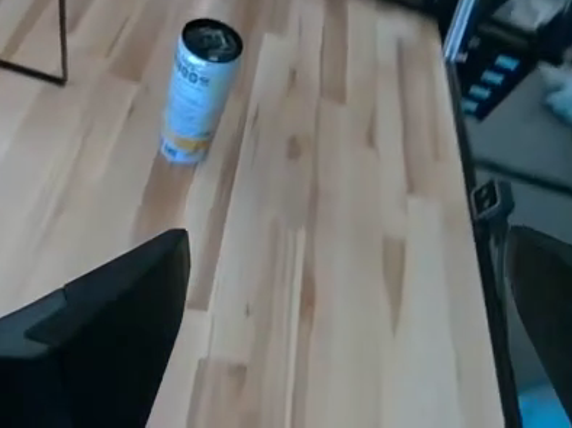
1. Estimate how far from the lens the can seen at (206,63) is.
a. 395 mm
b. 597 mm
a
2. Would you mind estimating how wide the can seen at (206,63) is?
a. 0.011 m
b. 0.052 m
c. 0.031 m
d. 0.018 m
b
